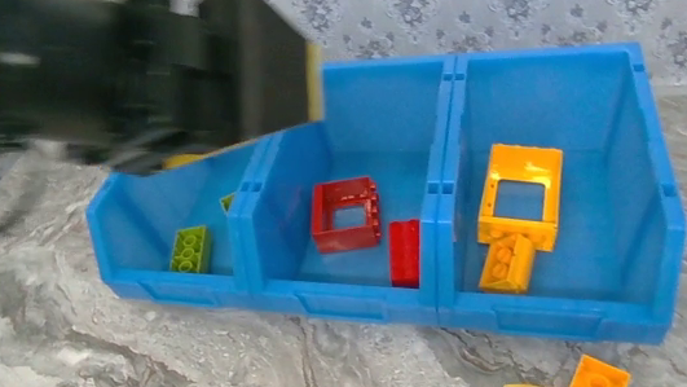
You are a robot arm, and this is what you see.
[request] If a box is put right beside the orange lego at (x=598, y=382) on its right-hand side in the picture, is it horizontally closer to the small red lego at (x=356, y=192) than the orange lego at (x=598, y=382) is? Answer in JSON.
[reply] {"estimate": "no"}
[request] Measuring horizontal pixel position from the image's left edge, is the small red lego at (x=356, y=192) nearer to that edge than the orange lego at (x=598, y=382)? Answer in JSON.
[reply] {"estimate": "yes"}
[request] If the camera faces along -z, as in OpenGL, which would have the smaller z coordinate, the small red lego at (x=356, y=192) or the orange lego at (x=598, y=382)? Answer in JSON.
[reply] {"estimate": "the small red lego"}
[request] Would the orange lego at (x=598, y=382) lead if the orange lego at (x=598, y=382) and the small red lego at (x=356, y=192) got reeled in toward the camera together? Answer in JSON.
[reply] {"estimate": "yes"}
